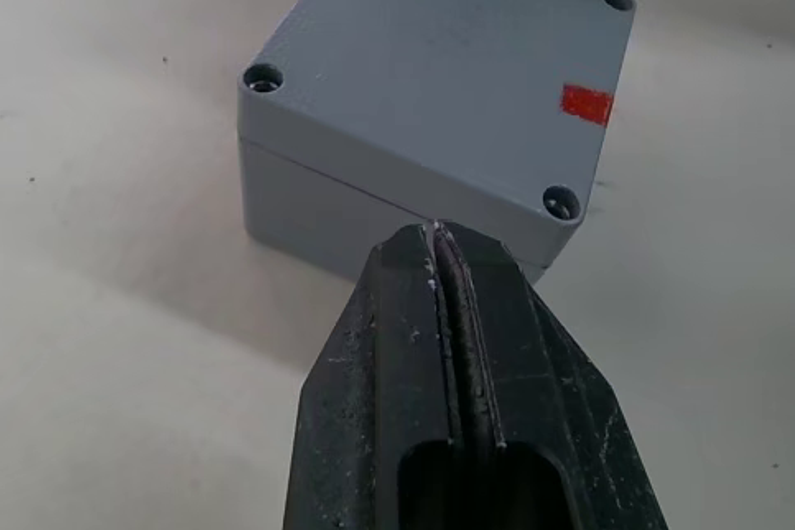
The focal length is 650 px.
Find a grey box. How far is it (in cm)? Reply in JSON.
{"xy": [437, 83], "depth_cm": 13.5}
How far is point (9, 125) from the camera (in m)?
0.18
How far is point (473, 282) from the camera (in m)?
0.07
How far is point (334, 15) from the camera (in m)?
0.14
